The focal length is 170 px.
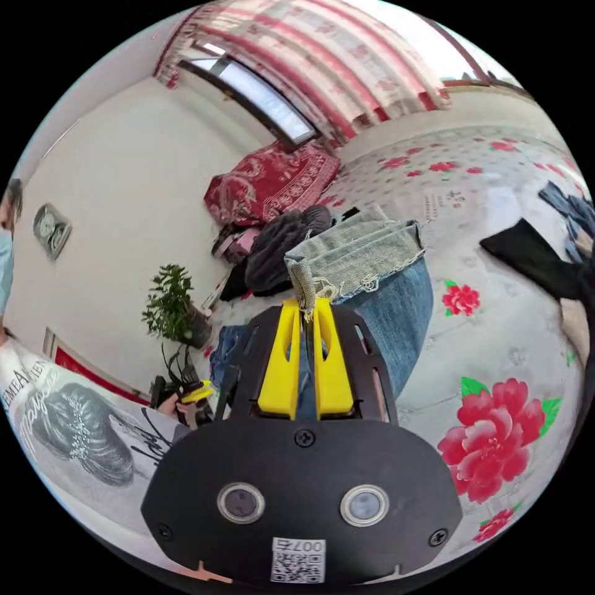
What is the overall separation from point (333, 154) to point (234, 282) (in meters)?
1.904

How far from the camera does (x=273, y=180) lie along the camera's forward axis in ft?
4.598

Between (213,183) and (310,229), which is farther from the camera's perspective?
(213,183)

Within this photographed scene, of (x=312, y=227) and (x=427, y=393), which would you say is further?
(x=312, y=227)

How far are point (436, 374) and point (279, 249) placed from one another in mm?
727

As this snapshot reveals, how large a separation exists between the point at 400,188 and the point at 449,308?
879 millimetres

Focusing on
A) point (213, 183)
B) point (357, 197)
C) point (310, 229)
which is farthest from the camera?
point (213, 183)

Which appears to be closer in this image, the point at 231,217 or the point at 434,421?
the point at 434,421

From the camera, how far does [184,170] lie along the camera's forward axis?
140.7cm

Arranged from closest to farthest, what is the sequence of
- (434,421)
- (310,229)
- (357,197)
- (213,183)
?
1. (434,421)
2. (310,229)
3. (357,197)
4. (213,183)

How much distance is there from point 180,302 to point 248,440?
4.620ft

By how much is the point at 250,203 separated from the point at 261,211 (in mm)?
113

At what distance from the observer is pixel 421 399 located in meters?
0.312

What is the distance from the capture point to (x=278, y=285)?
952 mm

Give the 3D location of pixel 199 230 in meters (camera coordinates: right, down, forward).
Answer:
(-1.086, -0.794, 1.637)

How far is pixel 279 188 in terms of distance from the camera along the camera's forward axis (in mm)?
1426

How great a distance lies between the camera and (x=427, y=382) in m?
0.325

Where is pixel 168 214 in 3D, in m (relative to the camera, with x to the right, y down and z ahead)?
(-1.381, -0.934, 1.404)

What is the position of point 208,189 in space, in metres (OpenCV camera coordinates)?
(-1.011, -1.278, 1.567)

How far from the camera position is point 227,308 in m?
1.433

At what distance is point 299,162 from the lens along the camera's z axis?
1.504m

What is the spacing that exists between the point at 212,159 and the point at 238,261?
4.759 feet

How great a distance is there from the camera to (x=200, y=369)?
1136mm
